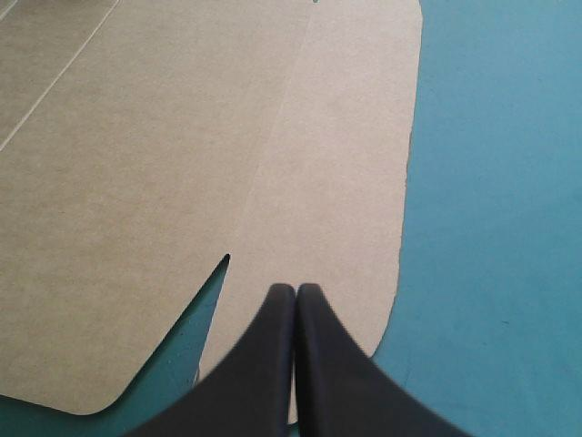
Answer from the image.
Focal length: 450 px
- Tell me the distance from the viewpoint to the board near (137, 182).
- Around 0.29m.
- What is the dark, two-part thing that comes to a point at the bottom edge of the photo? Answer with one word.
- gripper
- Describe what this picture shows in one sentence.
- Flat brown panels with rounded corners lie on a teal surface, with the dark tips of a gripper reaching in from the bottom edge.
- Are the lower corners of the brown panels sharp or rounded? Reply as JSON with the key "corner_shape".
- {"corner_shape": "rounded"}
